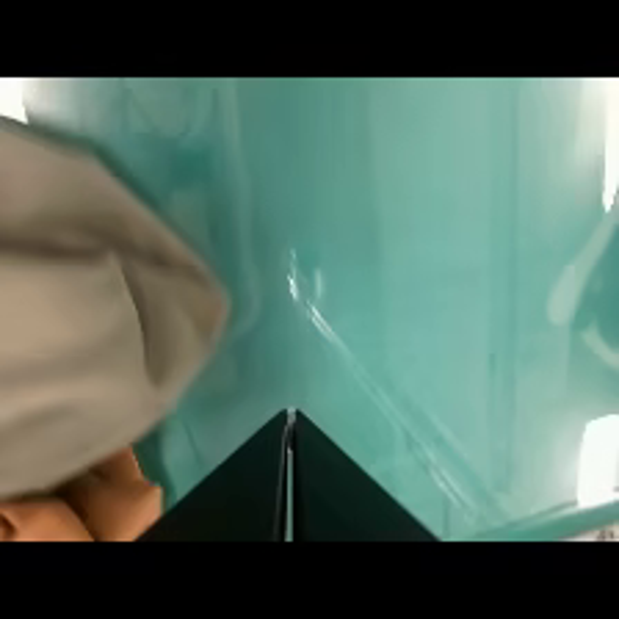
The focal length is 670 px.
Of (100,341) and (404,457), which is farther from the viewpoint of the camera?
(404,457)

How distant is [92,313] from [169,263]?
0.043 m

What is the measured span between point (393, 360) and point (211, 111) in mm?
168

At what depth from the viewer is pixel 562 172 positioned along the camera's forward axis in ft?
1.170

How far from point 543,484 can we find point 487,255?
6.88 inches

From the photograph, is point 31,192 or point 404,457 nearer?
point 31,192

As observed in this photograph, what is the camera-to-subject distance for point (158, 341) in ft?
1.006

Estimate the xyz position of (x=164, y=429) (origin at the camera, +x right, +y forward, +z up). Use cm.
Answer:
(-6.7, 35.7, -5.9)

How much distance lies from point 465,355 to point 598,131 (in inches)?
5.49

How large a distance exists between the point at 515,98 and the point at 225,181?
153 millimetres

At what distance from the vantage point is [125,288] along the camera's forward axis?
0.951 ft

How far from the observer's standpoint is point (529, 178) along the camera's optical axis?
35.3cm

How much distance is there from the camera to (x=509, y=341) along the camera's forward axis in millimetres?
390

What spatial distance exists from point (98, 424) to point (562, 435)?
293 millimetres

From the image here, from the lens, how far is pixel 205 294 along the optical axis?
0.314 meters

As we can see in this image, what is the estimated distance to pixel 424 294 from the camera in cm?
36.4

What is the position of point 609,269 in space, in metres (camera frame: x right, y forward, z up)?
(0.187, 0.387, 0.030)

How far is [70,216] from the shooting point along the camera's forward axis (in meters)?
0.279

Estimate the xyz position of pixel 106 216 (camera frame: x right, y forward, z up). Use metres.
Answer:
(-0.079, 0.287, 0.045)

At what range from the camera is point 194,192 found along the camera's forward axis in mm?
313
